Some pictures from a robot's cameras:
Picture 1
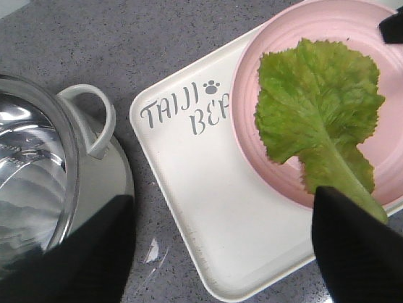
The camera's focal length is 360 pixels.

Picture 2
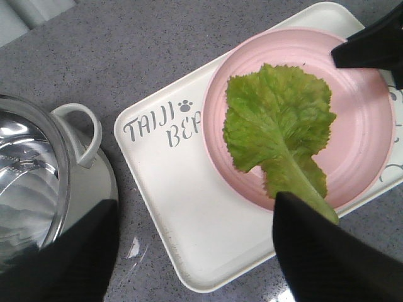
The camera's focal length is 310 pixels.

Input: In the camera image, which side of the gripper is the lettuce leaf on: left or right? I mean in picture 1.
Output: right
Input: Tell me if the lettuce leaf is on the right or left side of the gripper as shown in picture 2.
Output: right
